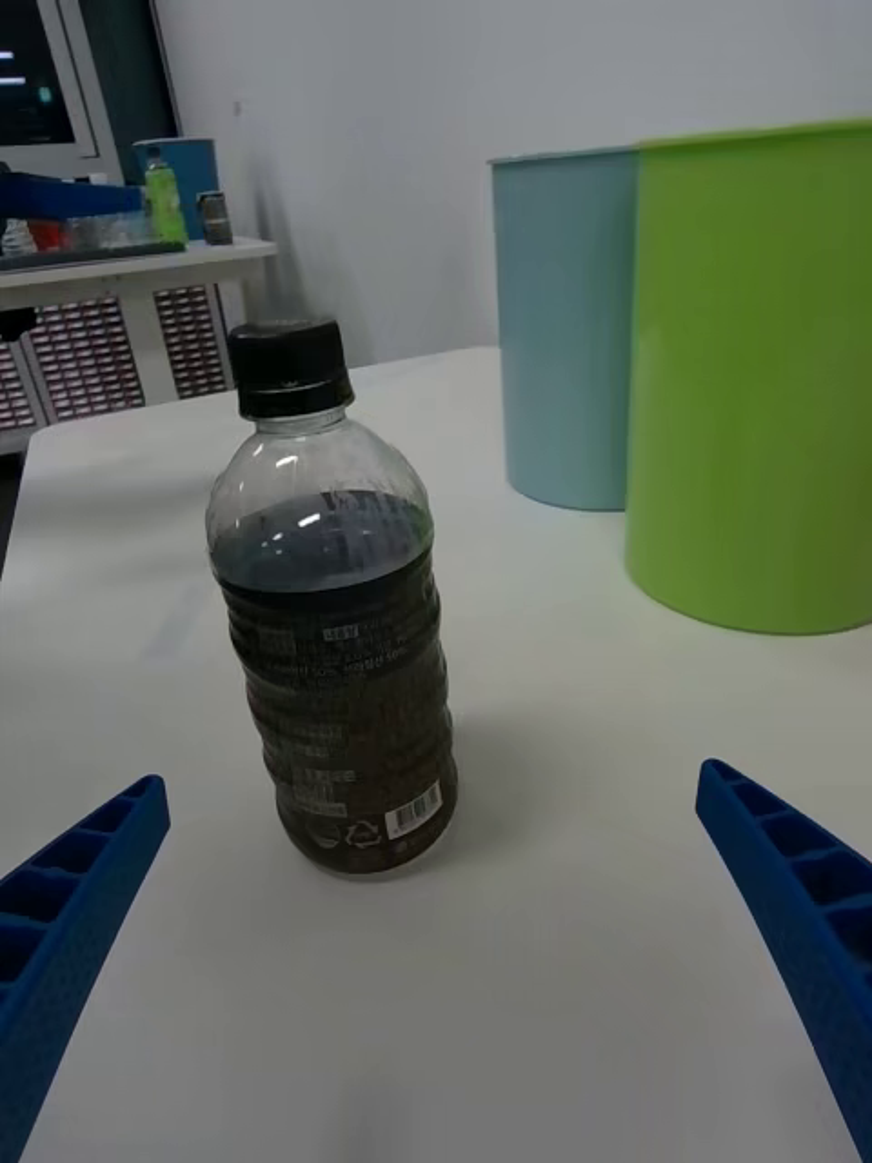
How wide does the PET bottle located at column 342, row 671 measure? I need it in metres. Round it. 0.06
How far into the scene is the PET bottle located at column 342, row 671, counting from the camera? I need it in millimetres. 207
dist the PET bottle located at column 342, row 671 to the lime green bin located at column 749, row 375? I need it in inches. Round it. 9
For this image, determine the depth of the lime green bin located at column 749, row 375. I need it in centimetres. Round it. 31
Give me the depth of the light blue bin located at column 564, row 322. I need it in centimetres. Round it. 45
